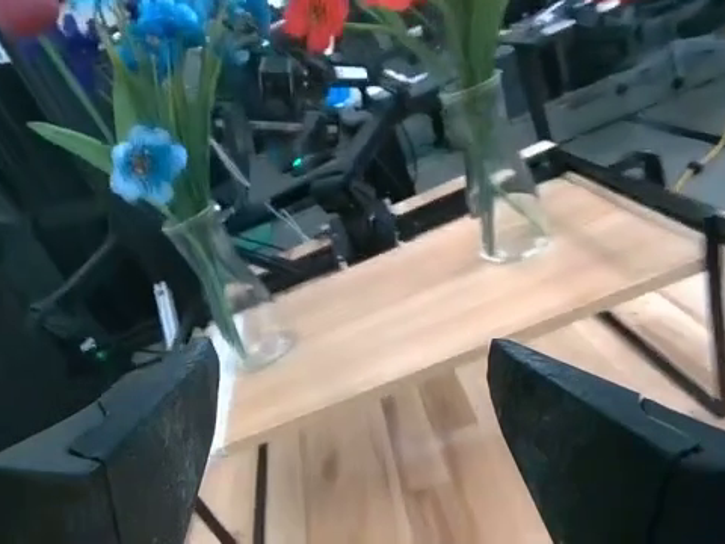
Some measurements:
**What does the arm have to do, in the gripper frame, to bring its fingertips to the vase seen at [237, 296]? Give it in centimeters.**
Left 7.7 centimetres, then down 10.8 centimetres, then forward 28.0 centimetres

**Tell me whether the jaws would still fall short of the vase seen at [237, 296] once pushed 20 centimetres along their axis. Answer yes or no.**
Yes

